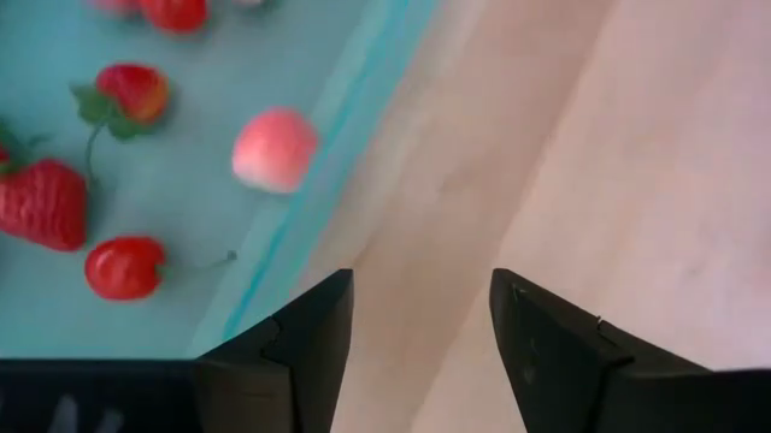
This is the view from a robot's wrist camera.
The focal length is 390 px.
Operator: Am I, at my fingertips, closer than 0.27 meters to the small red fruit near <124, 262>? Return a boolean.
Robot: true
